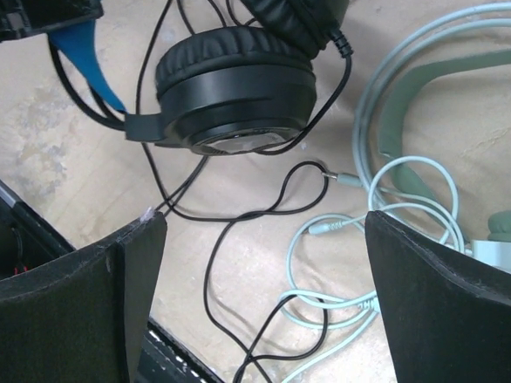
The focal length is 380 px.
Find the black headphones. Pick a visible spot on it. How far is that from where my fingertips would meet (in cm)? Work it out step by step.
Where the fingertips would meet: at (264, 218), depth: about 15.0 cm
Black headphones: at (235, 72), depth: about 20.2 cm
Ahead = object depth - fingertip depth = 20.2 - 15.0 = 5.2 cm
Right of the fingertips: about -1.6 cm
Down from the fingertips: about -7.2 cm
Distance = sqrt(ahead^2 + right^2 + down^2) = sqrt(5.2^2 + (-1.6)^2 + (-7.2)^2) = 9.0 cm
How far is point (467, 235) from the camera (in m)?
0.301
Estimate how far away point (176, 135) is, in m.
0.223
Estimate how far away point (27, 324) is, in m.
0.065
